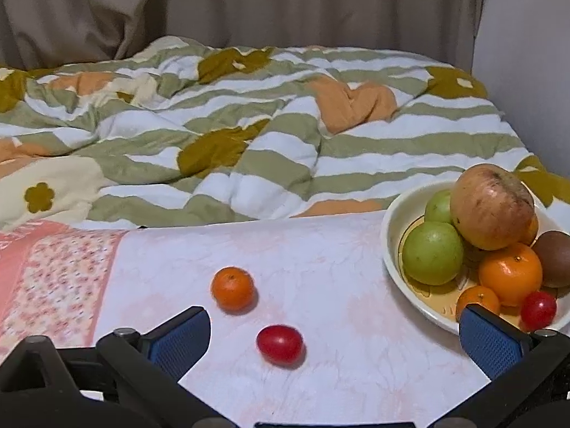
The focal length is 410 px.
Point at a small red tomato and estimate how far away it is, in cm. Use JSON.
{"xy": [279, 344], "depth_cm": 28.8}
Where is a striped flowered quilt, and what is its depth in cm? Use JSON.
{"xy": [185, 133], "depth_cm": 83.5}
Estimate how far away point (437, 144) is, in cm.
86.8
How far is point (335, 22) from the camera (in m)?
1.355
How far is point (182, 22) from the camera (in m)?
1.240
